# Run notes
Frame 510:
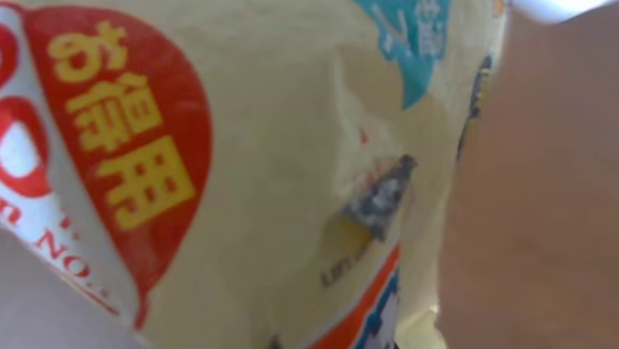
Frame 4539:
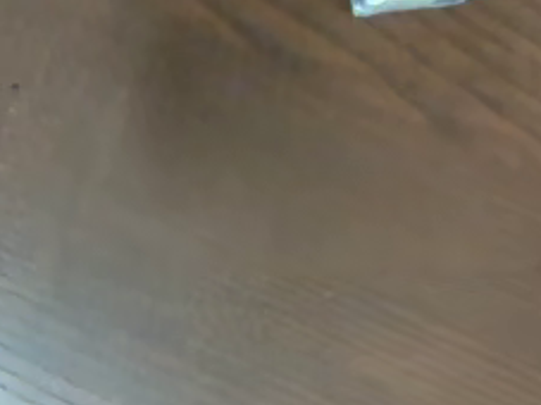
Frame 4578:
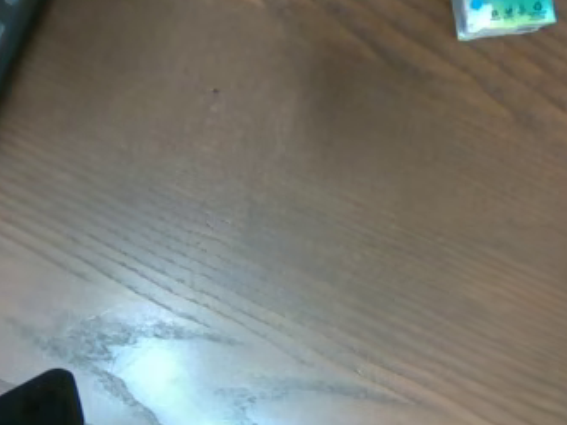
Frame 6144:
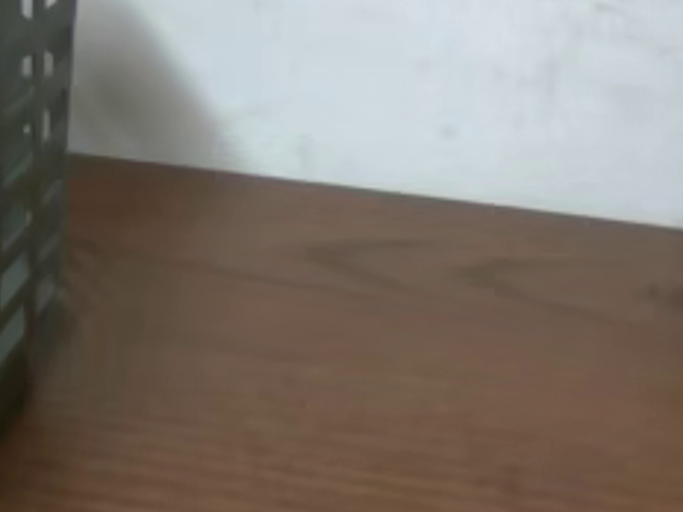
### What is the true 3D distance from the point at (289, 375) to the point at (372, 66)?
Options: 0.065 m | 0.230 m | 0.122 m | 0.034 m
0.230 m

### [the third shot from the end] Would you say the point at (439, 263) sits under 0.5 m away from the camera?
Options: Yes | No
Yes

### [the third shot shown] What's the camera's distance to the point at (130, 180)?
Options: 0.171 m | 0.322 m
0.322 m

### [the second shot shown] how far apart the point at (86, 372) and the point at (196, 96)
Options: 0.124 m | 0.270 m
0.124 m

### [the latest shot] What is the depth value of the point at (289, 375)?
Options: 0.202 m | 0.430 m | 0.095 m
0.430 m

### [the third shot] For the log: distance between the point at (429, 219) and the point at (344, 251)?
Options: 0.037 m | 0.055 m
0.055 m

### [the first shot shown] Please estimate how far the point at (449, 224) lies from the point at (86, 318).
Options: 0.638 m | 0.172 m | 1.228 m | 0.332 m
0.172 m

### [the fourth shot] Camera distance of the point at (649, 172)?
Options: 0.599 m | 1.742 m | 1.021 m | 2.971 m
0.599 m

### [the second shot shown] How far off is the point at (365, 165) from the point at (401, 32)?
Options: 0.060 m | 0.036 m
0.060 m

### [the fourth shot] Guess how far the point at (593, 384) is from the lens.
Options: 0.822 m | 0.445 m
0.445 m

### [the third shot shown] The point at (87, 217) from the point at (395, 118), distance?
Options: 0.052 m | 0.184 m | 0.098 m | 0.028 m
0.184 m

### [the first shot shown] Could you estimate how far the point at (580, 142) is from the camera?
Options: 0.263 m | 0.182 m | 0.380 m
0.263 m

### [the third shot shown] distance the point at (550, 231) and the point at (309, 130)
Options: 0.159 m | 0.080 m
0.159 m

